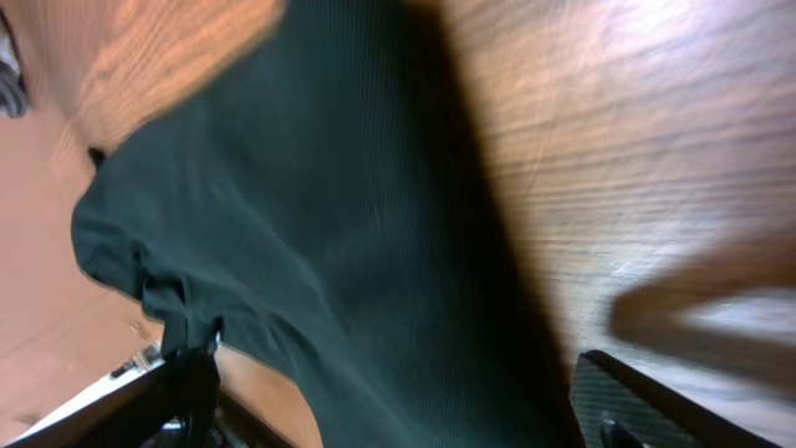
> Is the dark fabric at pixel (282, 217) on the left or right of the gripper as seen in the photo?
Left
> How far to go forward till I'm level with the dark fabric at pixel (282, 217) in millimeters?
Approximately 56 millimeters
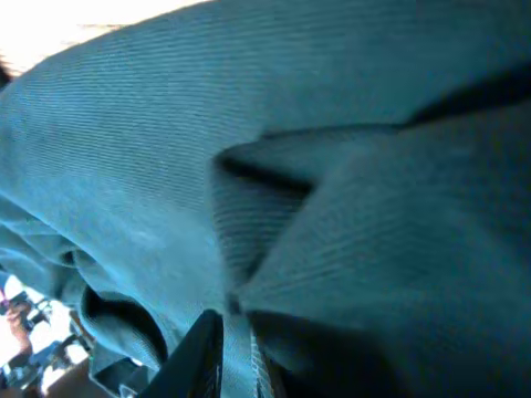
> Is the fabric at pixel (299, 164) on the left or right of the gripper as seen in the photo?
Right
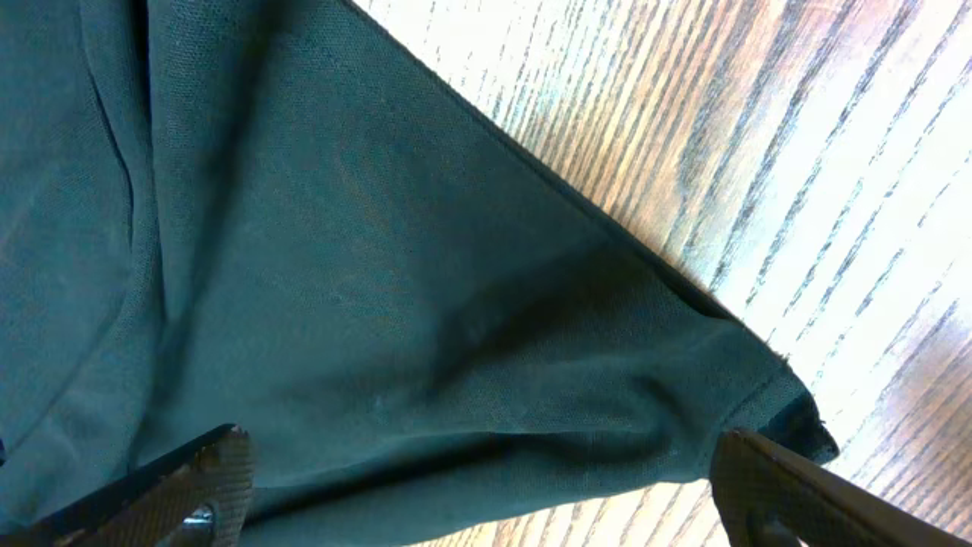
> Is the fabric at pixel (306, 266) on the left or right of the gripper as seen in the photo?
Left
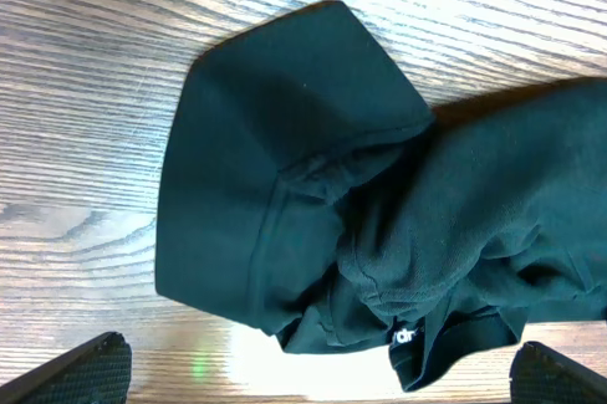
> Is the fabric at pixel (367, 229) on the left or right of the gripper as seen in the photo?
Right
